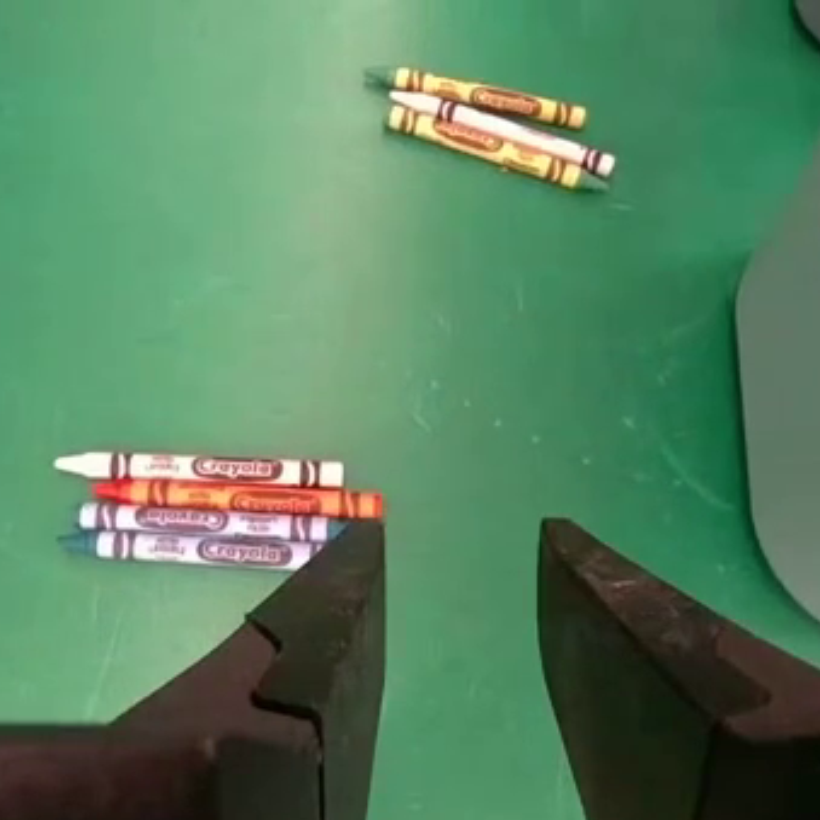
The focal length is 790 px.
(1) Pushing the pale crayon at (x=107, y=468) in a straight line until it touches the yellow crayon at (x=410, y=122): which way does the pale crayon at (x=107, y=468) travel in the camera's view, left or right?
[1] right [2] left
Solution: [1]
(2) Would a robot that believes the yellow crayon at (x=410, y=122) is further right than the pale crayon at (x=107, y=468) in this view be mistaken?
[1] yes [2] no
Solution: [2]
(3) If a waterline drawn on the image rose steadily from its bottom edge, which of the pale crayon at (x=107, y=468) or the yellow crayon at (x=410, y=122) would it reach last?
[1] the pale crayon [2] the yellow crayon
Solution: [2]
